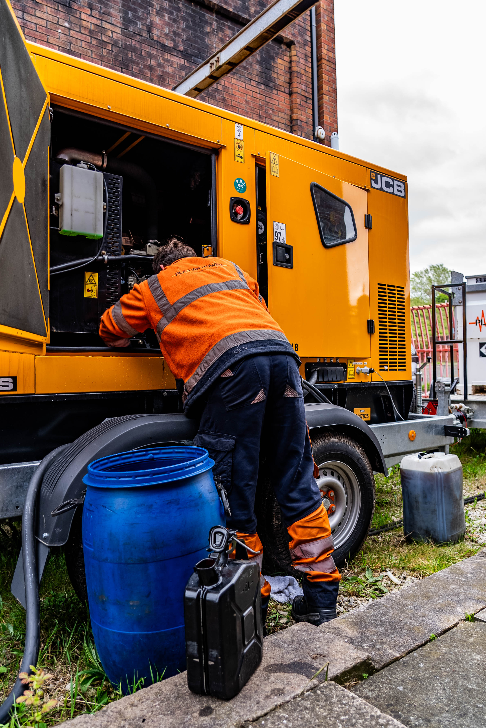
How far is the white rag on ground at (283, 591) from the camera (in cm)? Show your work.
Opposite edges: (263, 575), (302, 594)
Physical size ≈ 23.1 cm
Size in the image = √((302 - 263)² + (594 - 575)²) = 43 px
Focal length ≈ 520 px
Distance = focal length × physical size / size in the image = 520 × 23.1 / 43 = 279.3 cm
